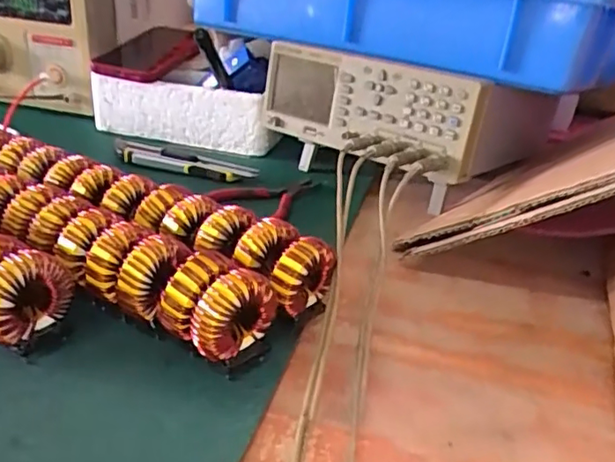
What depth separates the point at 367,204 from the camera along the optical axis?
20.76 inches

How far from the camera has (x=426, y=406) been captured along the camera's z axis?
1.017ft

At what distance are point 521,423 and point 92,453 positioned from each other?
21.9 cm

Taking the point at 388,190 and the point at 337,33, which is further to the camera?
the point at 337,33

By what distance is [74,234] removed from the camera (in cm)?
34.2

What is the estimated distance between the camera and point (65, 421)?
278mm

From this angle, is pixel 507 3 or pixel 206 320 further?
pixel 507 3

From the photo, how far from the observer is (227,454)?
0.265 metres

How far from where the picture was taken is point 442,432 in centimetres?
29.4

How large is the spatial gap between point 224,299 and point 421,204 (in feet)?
1.038

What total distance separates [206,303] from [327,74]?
27.1 cm

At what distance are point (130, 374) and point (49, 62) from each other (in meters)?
0.450

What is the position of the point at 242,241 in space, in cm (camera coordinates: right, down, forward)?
(-4.0, 0.6, 35.0)

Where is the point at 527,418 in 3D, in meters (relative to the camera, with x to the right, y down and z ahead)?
(0.120, 0.102, 0.309)

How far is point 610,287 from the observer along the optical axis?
40.9 centimetres

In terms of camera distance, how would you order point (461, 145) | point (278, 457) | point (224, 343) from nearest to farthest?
point (278, 457), point (224, 343), point (461, 145)

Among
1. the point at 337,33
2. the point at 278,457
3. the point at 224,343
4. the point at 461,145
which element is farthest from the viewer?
the point at 337,33

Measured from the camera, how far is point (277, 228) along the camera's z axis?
1.164 ft

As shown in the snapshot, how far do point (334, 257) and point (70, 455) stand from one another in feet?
0.596

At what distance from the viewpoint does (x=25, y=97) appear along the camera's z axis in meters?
0.659

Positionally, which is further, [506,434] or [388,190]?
[388,190]

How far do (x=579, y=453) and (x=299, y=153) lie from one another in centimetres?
38.6

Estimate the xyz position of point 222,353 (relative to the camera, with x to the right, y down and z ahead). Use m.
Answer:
(-0.045, 0.065, 0.300)
